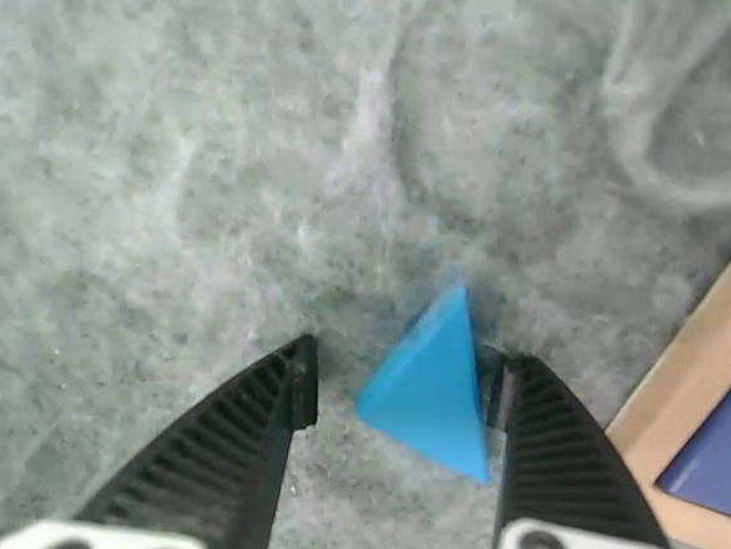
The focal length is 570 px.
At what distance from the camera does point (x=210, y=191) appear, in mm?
108
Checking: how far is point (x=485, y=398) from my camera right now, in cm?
12.0
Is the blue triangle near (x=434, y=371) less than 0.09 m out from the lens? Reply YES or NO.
NO
